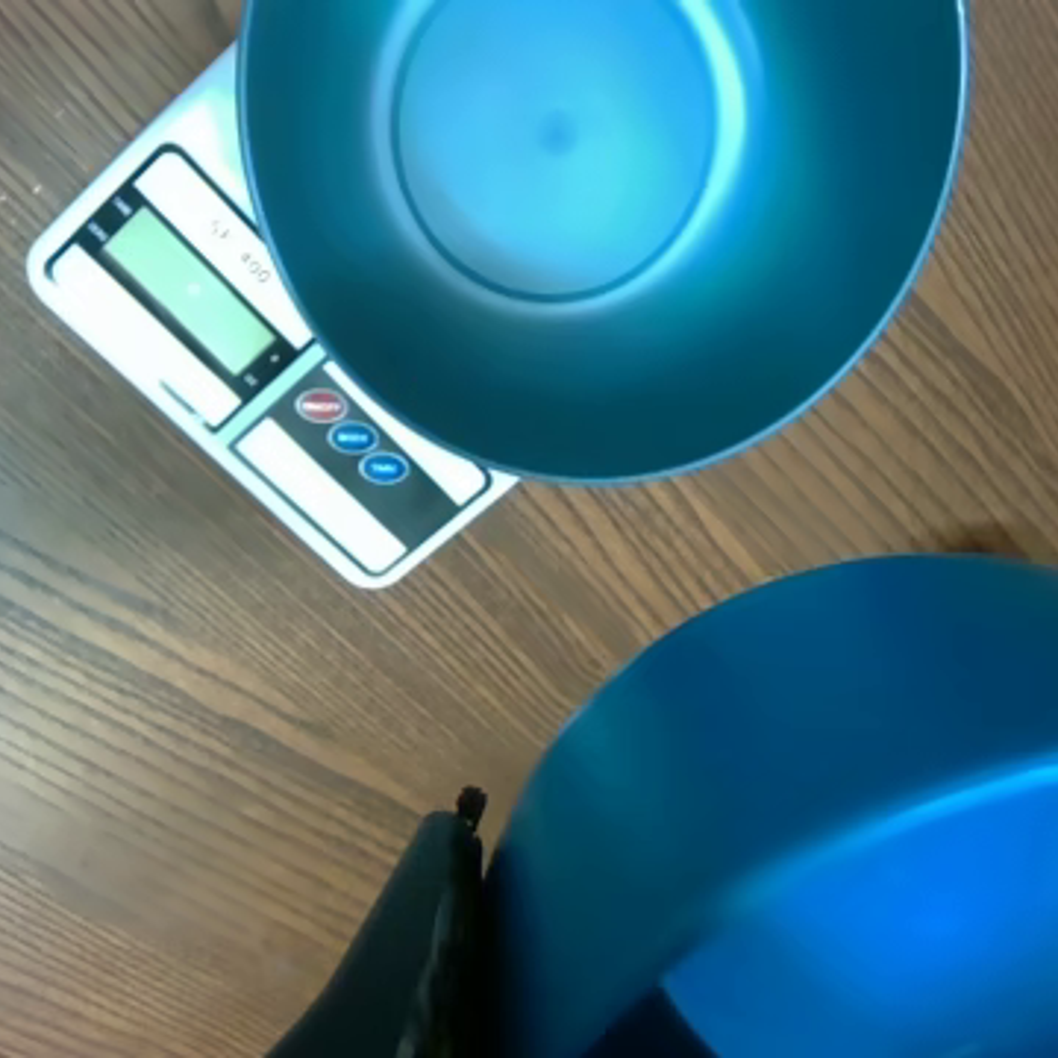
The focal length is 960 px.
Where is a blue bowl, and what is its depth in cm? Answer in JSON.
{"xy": [601, 192], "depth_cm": 27.6}
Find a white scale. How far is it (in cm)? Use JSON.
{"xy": [148, 263], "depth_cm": 27.9}
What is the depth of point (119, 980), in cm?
38.4
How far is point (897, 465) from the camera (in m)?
0.38
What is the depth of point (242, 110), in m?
0.20
